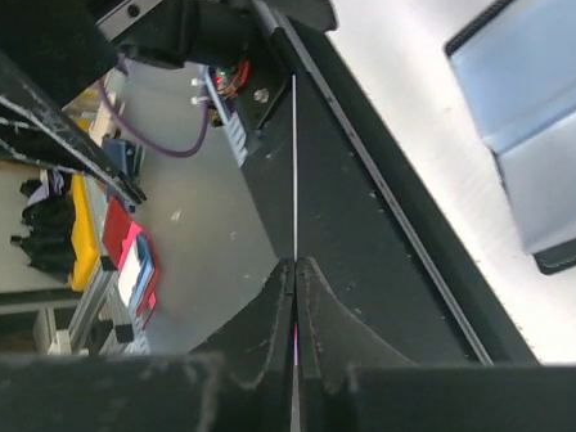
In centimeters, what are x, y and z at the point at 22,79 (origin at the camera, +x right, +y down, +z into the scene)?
(-8.3, -4.3, 15.8)

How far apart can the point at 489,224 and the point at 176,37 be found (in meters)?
0.298

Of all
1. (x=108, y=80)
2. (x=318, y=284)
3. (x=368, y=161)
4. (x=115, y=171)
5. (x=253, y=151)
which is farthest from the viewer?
(x=108, y=80)

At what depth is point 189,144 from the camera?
610 mm

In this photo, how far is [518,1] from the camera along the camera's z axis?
27.8 cm

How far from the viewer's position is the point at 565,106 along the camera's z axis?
0.252m

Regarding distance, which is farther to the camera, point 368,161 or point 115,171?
point 368,161

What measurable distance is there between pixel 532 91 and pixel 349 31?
0.175 metres

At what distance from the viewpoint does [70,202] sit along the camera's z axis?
2.526 meters

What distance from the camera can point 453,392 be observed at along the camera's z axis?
0.105 feet

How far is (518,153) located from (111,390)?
0.282 meters

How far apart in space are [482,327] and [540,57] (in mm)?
159

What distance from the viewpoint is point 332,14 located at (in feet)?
0.587

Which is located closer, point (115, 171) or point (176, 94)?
point (115, 171)

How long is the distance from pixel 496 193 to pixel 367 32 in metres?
0.166

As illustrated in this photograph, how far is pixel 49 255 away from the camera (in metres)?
2.485

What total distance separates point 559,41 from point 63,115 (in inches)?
9.42

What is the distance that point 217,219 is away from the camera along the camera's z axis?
0.552 metres

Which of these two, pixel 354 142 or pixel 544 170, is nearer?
pixel 544 170

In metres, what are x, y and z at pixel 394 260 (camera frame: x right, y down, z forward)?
(0.075, 0.031, 0.353)

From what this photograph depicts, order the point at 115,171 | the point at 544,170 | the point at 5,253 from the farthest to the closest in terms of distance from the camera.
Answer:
the point at 5,253
the point at 544,170
the point at 115,171

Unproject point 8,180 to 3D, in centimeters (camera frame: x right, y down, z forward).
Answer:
(-149.2, -18.9, 269.3)

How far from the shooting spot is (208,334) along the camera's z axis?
56.7 cm
